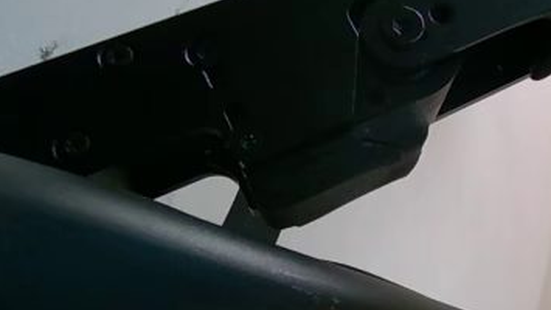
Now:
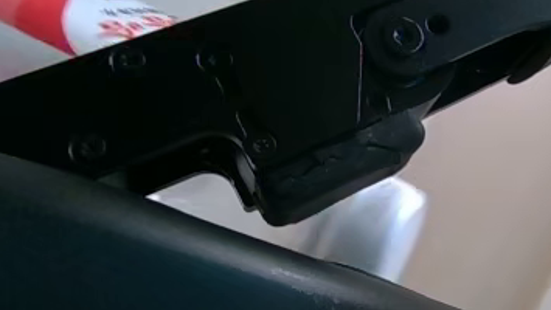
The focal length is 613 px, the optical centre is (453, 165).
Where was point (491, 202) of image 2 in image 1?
out of view
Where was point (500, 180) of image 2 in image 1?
out of view
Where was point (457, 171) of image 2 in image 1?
out of view
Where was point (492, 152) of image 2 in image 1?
out of view
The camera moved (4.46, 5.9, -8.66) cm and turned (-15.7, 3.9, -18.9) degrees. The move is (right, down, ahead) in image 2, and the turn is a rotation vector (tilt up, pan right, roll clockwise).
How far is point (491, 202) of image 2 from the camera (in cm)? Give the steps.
Same point in image 1: out of view, so can't triangulate
Depth by eye ≈ 100.6 cm
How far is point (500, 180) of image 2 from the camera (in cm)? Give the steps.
Same point in image 1: out of view, so can't triangulate
Depth by eye ≈ 100.3 cm
